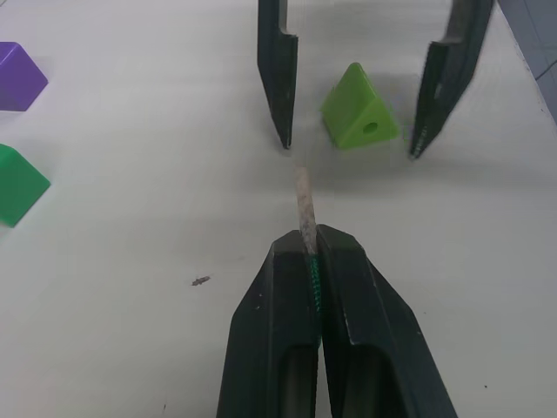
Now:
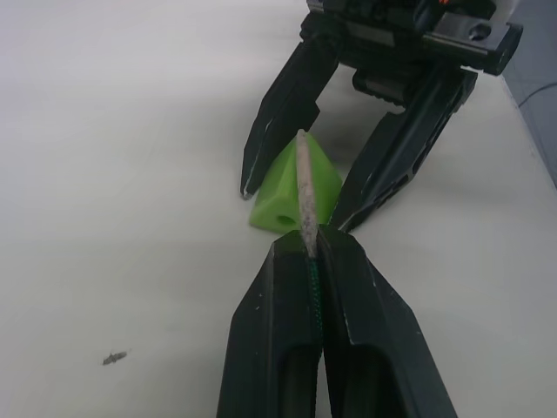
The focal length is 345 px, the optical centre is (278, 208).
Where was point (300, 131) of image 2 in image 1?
moved
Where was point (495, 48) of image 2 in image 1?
moved
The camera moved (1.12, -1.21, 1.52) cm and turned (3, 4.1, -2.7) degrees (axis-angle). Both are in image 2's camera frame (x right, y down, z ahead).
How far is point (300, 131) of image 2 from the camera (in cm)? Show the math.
In image 1: it moved, so can't triangulate
Depth by eye ≈ 12.6 cm
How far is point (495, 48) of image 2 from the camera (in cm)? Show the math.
In image 1: it moved, so can't triangulate
Depth by eye ≈ 10.0 cm
